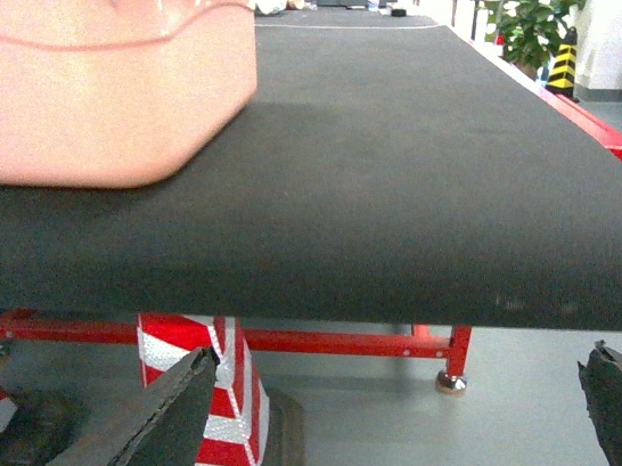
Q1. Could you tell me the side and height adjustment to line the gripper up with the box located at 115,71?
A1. 6.1 inches to the left, 1.2 inches up

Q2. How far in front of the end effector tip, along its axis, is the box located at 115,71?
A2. 8.4 inches

